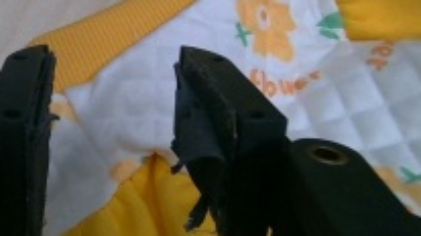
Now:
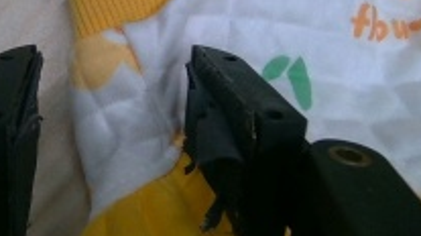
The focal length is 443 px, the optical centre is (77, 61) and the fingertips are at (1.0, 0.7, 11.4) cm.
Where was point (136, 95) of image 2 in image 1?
[75, 142]
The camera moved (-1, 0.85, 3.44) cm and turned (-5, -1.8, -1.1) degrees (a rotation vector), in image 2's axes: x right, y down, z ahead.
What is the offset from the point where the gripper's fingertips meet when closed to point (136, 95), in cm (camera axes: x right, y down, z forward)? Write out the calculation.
Same point in image 1: (75, 142)
Lens distortion: small
Corrected for the turn = (75, 142) rotated by (5, 1.8, 1.1) degrees = (88, 103)
Shift in x = 88 - 136 = -48 px
Pixels from centre = 88 - 77 = 11 px
Depth = (focal length × move right - pixels from centre × move ahead) / shift = (443 × (-1) - 11 × 3.44) / (-48) = (-443 - 37.84) / (-48) = -480.84 / (-48) = 10.0 cm
Right of the camera = (x - centre x) × depth / focal length = (136 - 77) × 10.0 / 443 = 1.3 cm
Down from the camera = (y - centre y) × depth / focal length = (95 - 61) × 10.0 / 443 = 0.8 cm
From the fingertips = (right, down, depth) - fingertips = (1.3, 0.8, 10.0) - (1.0, 0.7, 11.4) = (0.3, 0.1, -1.4) cm
If I closed now, would that point be between the fingertips? yes
